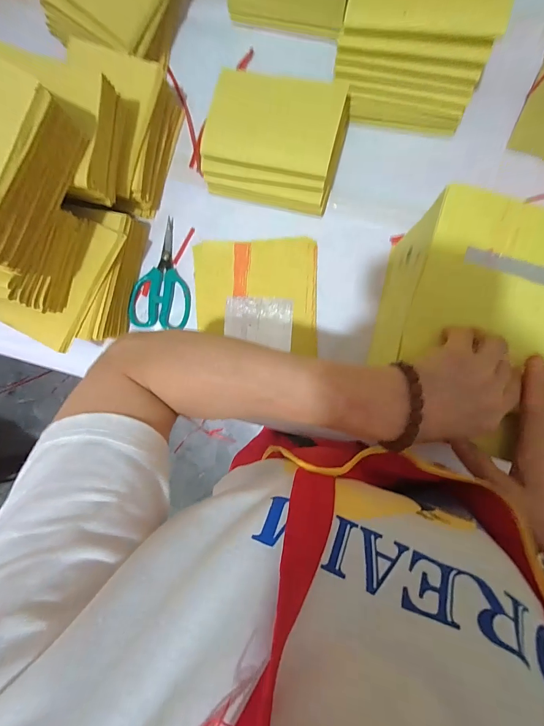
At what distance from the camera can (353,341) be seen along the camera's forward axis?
458 millimetres

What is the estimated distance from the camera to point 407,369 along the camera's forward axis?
0.793ft

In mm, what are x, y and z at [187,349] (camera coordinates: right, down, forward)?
(-60, -9, 250)

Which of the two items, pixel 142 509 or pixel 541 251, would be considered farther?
pixel 541 251

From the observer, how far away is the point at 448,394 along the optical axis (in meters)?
0.24

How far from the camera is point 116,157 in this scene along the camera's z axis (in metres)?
0.42

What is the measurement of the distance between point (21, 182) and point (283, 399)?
0.31 metres

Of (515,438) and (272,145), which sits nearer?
(515,438)

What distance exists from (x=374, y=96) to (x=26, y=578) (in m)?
0.56

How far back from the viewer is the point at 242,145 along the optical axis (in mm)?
435

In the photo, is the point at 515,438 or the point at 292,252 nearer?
the point at 515,438

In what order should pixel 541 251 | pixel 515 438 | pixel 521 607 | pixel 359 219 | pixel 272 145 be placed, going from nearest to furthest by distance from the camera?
pixel 521 607 → pixel 515 438 → pixel 541 251 → pixel 272 145 → pixel 359 219

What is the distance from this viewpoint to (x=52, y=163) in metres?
0.34

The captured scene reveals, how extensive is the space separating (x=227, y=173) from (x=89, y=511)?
0.42m

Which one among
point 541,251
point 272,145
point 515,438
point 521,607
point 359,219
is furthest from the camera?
point 359,219

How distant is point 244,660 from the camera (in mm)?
143

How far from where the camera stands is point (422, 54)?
40.0 centimetres

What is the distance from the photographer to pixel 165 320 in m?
0.49

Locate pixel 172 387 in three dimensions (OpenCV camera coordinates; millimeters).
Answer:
(-68, 17, 241)

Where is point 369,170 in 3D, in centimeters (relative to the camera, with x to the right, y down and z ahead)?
(13.1, -25.7, 47.2)

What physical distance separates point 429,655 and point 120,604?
137mm

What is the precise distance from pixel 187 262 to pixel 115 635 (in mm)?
434

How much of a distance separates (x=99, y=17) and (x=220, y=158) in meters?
0.23
